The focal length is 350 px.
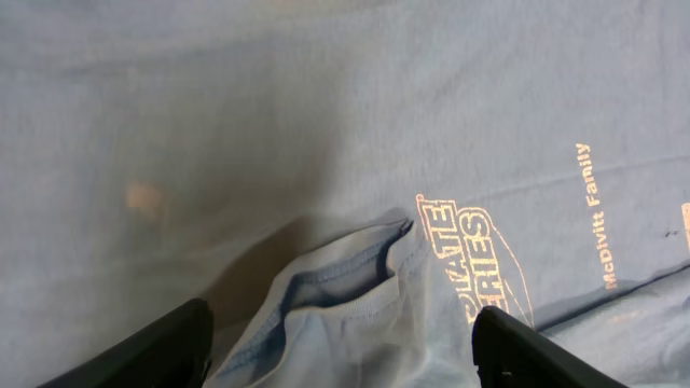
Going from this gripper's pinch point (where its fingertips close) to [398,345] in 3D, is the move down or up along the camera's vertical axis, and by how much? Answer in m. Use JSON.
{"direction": "down", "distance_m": 0.034}

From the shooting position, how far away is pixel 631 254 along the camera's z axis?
0.174 metres

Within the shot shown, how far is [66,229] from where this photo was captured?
139 millimetres

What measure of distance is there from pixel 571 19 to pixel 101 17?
20.6 centimetres

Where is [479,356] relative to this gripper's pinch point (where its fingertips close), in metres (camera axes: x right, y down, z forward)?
(0.036, 0.009, -0.003)

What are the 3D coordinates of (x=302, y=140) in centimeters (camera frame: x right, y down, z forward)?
(-1.9, -2.3, 15.0)

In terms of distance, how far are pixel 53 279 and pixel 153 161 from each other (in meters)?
0.062

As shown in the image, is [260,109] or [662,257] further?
[662,257]

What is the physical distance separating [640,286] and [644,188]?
0.050 metres

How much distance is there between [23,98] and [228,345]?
5.00 inches

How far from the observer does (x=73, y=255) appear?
0.459 feet

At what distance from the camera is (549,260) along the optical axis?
0.168m

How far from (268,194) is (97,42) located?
0.296 feet

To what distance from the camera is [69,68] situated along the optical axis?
0.137 m

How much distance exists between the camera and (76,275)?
140mm

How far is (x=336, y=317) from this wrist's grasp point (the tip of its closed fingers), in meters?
0.060

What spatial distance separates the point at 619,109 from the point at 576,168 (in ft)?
0.122

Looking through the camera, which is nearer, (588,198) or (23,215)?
(23,215)

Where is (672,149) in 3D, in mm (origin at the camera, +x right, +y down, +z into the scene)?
(164, -23, 175)

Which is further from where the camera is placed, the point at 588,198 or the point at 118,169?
the point at 588,198

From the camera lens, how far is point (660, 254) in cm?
17.7

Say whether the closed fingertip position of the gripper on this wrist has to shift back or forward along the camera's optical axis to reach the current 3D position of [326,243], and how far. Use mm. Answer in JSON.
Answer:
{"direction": "forward", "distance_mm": 58}

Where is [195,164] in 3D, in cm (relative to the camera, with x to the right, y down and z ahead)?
(-6.2, -1.3, 14.5)

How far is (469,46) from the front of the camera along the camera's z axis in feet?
0.520

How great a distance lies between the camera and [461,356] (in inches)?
6.48
